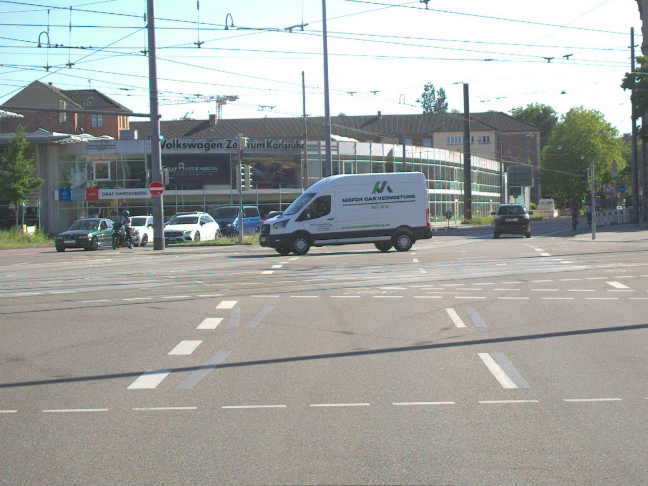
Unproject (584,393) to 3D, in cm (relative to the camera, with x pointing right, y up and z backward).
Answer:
(226, -130, -1203)

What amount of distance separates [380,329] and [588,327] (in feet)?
8.99

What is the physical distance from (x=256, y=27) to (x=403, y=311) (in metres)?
11.7

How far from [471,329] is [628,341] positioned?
226 cm

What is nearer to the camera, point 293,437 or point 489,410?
point 293,437

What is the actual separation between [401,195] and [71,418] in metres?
37.5

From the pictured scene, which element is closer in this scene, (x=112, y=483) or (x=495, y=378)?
(x=112, y=483)

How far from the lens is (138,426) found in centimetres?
1035

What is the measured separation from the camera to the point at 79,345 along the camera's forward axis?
16.1 metres

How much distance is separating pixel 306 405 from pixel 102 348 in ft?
16.9

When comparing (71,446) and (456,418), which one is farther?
(456,418)

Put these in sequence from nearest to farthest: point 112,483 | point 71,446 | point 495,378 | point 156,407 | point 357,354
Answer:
point 112,483 → point 71,446 → point 156,407 → point 495,378 → point 357,354

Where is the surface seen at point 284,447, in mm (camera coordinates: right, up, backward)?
(-265, -1355, -9283)

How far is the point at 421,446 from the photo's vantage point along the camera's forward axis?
921 centimetres

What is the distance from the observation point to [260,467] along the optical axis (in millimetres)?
8591

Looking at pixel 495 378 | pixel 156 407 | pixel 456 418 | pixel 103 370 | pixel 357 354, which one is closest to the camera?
pixel 456 418

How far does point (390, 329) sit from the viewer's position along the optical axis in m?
18.3

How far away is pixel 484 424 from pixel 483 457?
61.5 inches

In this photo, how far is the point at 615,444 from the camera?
30.8 ft

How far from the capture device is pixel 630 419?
1061 cm

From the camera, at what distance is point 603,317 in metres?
19.4

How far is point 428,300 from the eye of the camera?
22487 mm

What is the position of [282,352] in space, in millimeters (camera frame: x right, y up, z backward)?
(-465, -1209, -15494)
